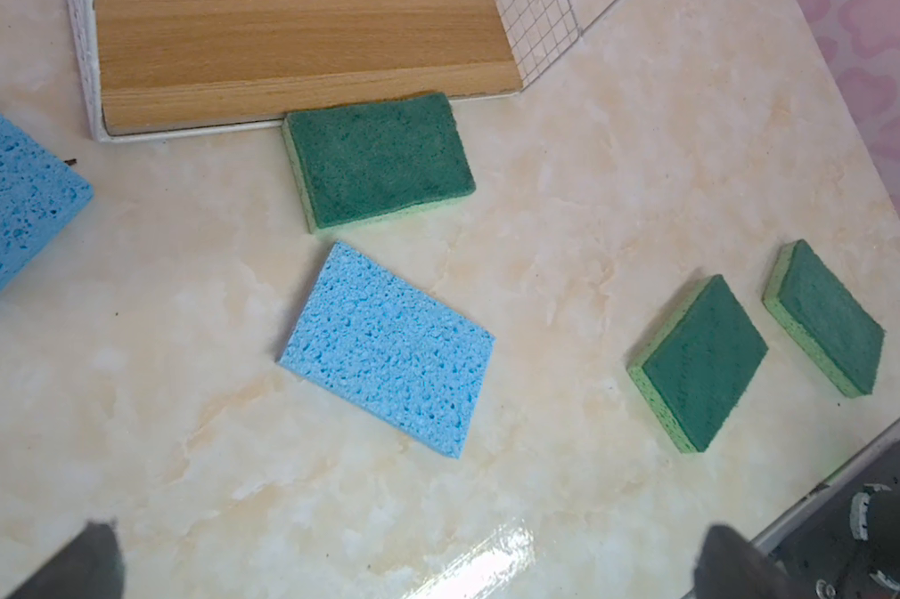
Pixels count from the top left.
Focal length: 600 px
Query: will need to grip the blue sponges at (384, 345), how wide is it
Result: The blue sponges at (384, 345): about 7.5 centimetres.
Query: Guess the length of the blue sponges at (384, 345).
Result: Roughly 11.9 centimetres at its longest.
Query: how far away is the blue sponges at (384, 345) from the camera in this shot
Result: 35.1 centimetres or so.
